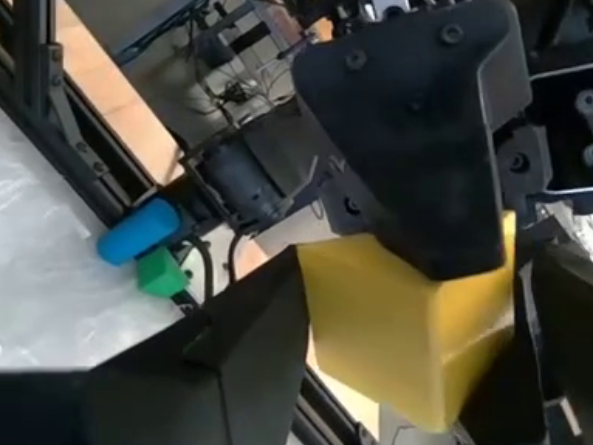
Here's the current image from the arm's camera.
Q: offset fingertips→the yellow block at (411, 332), gripper frame, all three axes
Report lengths in centimeters.
A: Left: 0.3 cm; down: 0.1 cm; back: 2.0 cm.
Q: How far does the hand have to reach forward to get level with the blue cylinder (centimeters)?
A: 27.1 cm.
Q: How far sideways must you move the gripper to be aligned with the blue cylinder (centimeters)?
A: Left: 18.9 cm.
